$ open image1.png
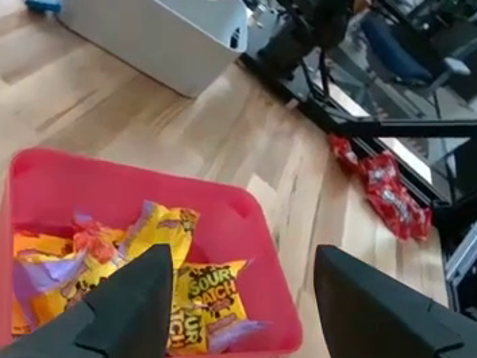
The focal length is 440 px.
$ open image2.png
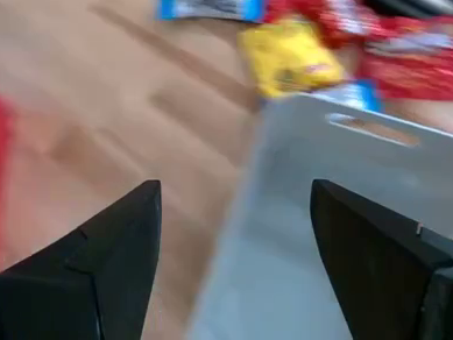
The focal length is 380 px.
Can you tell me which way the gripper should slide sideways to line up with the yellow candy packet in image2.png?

Right

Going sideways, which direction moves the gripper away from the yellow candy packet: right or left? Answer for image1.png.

Right

